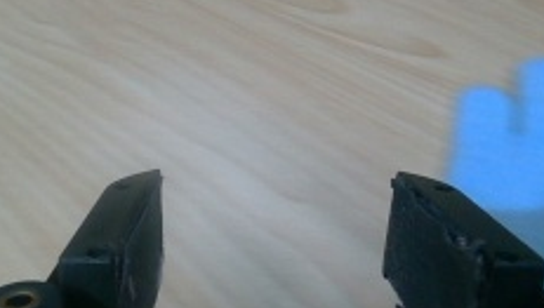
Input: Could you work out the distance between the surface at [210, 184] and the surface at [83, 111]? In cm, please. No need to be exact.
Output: 7cm
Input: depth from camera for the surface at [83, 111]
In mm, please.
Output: 215mm
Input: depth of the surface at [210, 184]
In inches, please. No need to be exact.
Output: 8in
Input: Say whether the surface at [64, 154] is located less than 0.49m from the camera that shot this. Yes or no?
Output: Yes
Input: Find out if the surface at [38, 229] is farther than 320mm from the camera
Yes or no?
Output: No
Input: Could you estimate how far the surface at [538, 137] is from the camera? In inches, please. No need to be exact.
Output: 8in
